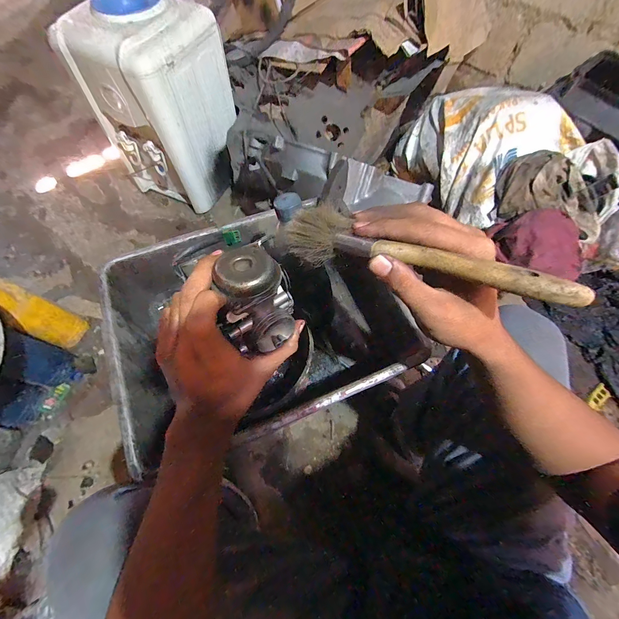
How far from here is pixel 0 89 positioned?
1245 millimetres

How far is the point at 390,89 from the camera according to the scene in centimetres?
98.3

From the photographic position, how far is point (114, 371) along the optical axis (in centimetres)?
35.2

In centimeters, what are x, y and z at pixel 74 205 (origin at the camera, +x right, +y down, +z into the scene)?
(-84.4, -37.4, 107.2)

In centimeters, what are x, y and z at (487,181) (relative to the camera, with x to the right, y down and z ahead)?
(48.2, -34.7, 81.1)

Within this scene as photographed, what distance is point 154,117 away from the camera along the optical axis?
0.762 m

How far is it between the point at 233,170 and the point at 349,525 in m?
1.105

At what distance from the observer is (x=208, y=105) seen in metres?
0.869

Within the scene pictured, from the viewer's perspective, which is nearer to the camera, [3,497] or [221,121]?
[3,497]

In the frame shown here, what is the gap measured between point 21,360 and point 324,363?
29.51 inches

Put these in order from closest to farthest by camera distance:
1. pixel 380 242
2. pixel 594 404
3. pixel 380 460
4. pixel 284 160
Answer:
1. pixel 380 242
2. pixel 284 160
3. pixel 380 460
4. pixel 594 404

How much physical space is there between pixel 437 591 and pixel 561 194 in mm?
934

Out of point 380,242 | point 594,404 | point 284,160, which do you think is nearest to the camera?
point 380,242

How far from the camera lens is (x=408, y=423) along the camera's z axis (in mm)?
758

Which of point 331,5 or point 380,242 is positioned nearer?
point 380,242

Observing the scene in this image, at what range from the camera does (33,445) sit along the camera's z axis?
734mm

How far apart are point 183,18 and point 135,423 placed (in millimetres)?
875

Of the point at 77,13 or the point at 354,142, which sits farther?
the point at 354,142

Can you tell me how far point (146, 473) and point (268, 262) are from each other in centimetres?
26.5

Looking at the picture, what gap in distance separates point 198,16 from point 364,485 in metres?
1.208

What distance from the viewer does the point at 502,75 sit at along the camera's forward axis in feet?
3.498

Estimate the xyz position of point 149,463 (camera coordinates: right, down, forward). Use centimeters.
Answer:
(-17.4, 16.8, 32.5)

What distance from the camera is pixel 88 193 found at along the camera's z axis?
1.096 metres
